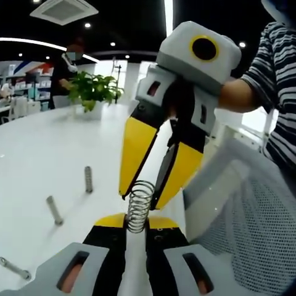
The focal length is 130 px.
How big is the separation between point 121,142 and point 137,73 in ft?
15.50

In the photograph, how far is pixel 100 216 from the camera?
0.19 m

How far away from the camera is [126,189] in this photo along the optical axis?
0.07 metres

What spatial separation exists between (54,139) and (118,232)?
0.51 meters

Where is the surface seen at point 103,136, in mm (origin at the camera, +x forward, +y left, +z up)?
(544, 194, 53)

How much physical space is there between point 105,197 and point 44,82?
5120mm

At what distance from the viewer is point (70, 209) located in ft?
0.59

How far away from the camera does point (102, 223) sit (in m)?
0.08

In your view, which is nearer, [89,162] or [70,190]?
[70,190]

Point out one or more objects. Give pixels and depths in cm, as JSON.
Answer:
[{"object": "spring", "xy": [138, 206], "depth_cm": 8.8}]

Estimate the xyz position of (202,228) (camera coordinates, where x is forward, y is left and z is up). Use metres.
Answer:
(0.206, -0.111, -0.155)

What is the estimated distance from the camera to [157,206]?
0.241 feet

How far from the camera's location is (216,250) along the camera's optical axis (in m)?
0.14

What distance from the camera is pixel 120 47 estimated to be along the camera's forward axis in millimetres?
3503

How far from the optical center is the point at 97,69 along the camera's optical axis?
14.265 ft

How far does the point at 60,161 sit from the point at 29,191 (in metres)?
0.14

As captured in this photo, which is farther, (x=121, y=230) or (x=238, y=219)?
(x=238, y=219)
